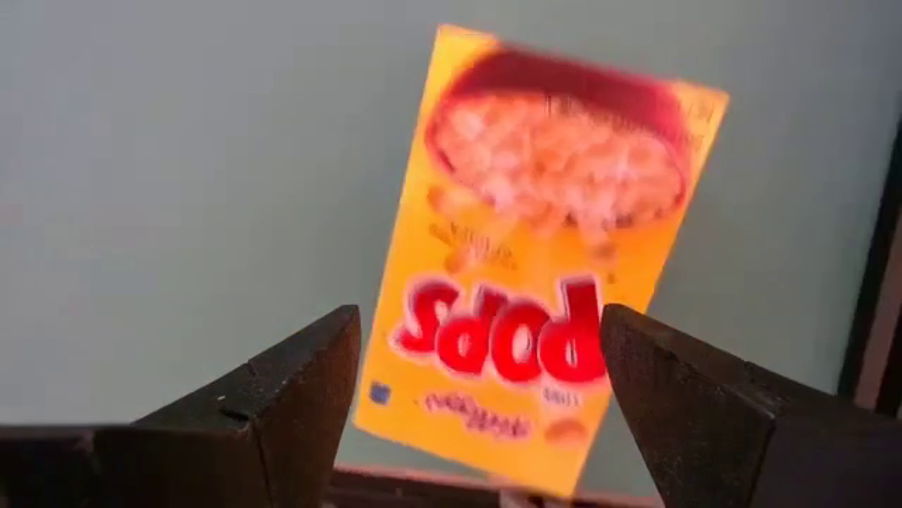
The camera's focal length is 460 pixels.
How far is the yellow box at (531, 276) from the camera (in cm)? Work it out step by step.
Physical size ≈ 12.2 cm
Endpoints: (484, 471), (582, 66)
Size in the image = sqrt((582 - 484)^2 + (471 - 66)^2) = 417 px
Depth = focal length * physical size / size in the image = 460 * 12.2 / 417 = 13.5 cm
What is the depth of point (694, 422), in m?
0.073
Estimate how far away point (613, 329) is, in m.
0.100
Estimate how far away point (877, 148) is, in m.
0.157
